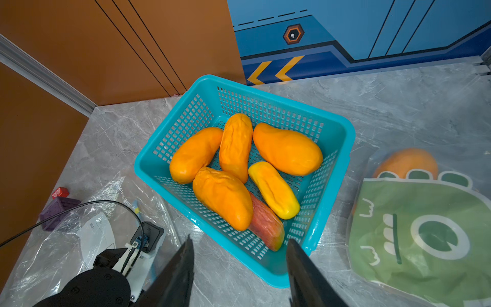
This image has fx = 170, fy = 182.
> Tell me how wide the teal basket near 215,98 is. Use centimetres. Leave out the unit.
35.5
